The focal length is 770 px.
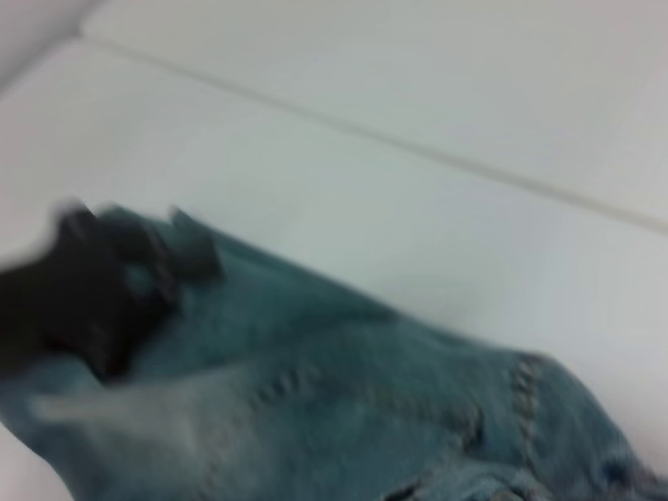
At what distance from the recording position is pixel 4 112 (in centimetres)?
73.3

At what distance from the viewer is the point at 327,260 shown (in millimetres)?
465

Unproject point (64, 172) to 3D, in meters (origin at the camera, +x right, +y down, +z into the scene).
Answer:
(-0.221, -0.064, 0.632)

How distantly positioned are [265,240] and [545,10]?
24.8cm

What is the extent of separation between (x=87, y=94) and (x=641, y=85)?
1.535ft

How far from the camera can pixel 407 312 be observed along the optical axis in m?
0.42

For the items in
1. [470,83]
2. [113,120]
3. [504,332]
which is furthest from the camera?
[113,120]

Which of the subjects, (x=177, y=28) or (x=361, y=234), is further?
(x=177, y=28)

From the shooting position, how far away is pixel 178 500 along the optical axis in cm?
36.7

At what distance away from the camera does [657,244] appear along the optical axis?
39.3 cm

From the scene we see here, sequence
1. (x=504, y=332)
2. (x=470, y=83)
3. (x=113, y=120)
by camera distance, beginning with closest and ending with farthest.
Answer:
(x=504, y=332) < (x=470, y=83) < (x=113, y=120)

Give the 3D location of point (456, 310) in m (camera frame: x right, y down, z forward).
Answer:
(0.065, 0.032, 0.409)

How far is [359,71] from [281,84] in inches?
2.52

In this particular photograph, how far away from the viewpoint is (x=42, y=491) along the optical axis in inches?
16.73

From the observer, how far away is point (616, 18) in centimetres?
50.6

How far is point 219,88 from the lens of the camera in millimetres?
625

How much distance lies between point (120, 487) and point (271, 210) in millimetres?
205

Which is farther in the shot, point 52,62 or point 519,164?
point 52,62

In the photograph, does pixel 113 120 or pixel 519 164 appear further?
pixel 113 120

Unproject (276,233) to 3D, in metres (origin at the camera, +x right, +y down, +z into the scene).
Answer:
(-0.037, -0.011, 0.495)

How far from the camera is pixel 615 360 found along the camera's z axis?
14.22 inches

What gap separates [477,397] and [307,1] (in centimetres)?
42.5

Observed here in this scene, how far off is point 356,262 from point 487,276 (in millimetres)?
80
